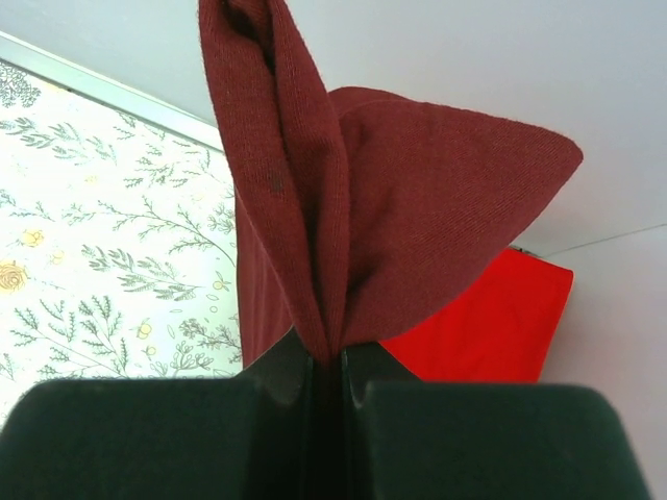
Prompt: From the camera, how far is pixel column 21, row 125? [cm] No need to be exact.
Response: 37 centimetres

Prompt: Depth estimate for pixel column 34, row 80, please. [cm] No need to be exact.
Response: 38 centimetres

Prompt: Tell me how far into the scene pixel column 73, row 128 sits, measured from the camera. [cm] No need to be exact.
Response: 38 centimetres

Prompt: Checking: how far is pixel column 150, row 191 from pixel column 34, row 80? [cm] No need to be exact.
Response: 15 centimetres

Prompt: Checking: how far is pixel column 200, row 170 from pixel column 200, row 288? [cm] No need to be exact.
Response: 12 centimetres

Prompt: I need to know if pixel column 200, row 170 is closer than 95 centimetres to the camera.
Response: yes

